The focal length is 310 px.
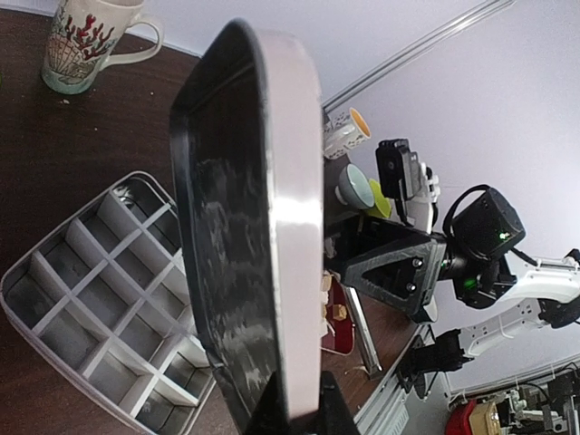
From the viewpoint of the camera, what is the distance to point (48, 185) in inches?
9.04

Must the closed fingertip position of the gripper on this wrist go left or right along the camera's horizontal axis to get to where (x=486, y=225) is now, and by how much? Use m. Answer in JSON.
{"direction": "right", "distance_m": 0.186}

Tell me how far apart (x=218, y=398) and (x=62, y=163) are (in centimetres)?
29.8

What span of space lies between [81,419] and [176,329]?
0.399 ft

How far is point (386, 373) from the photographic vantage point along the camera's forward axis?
549mm

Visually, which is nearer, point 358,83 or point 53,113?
point 53,113

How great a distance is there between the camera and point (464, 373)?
30.26 inches

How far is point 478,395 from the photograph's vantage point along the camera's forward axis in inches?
28.39

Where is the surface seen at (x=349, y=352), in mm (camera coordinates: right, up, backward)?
(83, -201, -456)

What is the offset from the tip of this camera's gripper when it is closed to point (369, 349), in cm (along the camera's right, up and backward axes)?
(13.0, -17.2, -42.4)

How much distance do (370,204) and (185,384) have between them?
0.541m

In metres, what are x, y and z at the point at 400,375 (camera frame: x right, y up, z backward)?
(0.220, -0.321, -0.578)

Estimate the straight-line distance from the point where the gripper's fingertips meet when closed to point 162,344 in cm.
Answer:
21.2

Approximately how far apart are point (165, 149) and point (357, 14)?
54.7 centimetres

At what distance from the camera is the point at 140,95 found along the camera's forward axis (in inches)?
14.36

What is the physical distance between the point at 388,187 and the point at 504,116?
67.4 centimetres

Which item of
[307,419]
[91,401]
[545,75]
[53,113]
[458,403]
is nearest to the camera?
[307,419]

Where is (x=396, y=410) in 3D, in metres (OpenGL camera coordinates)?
(0.198, -0.371, -0.516)

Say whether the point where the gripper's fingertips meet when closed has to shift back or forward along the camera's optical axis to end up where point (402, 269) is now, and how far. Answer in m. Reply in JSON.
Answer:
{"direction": "forward", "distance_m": 0.138}

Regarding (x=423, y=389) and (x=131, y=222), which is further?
(x=423, y=389)

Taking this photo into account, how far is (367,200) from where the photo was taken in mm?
683

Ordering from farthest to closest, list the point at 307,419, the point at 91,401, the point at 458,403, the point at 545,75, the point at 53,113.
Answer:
the point at 458,403
the point at 545,75
the point at 53,113
the point at 91,401
the point at 307,419

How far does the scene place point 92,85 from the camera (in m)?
0.306

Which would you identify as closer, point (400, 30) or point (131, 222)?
point (131, 222)

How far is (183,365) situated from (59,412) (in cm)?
13.4

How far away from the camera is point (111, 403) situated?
0.533 feet

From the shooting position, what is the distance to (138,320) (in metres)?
0.252
